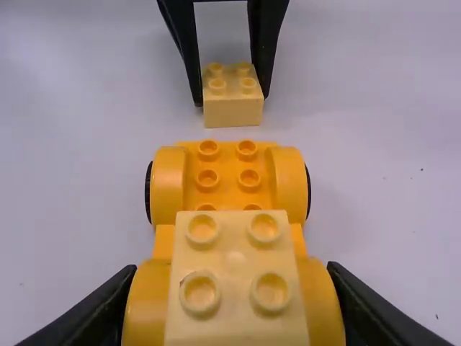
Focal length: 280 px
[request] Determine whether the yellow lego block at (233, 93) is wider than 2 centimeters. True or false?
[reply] True.
